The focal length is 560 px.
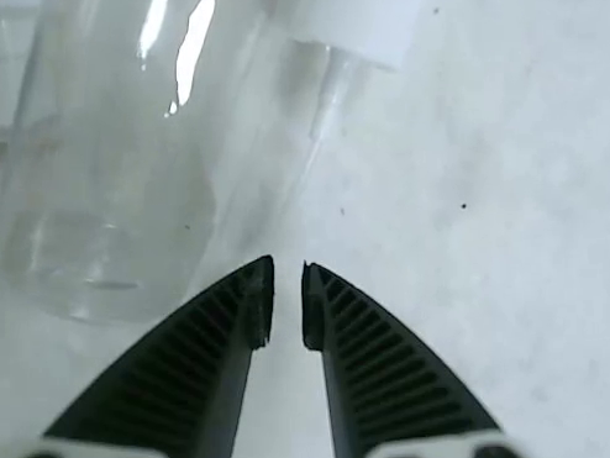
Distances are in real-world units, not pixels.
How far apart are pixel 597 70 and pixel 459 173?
42 mm

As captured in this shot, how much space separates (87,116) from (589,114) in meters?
0.13

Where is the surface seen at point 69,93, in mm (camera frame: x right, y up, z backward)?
(-59, 34, -141)

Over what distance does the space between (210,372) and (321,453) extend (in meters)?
0.08

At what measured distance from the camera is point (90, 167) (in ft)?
0.48

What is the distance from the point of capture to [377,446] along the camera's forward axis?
0.277ft

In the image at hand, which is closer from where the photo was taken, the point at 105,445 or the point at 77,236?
the point at 105,445

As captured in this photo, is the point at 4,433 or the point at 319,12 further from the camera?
the point at 4,433

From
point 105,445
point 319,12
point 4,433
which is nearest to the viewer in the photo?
point 105,445

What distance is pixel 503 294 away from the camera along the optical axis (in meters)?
0.15

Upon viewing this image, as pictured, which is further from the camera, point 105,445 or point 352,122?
point 352,122

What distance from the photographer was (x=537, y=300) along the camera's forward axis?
0.15m

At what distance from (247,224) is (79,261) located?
0.05 meters

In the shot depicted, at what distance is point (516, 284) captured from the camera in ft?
0.50

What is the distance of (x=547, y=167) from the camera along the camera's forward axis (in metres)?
0.14

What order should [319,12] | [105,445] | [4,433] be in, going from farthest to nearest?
[4,433] → [319,12] → [105,445]

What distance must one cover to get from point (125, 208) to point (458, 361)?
0.335ft

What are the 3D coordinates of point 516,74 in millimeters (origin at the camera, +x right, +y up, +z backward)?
(53, 39, -138)

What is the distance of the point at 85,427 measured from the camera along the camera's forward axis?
3.39 inches

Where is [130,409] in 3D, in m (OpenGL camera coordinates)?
(-0.028, -0.028, -0.089)

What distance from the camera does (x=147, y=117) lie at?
0.470ft

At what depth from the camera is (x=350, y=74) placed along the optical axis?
0.453 feet

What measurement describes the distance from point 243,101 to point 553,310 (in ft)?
0.34
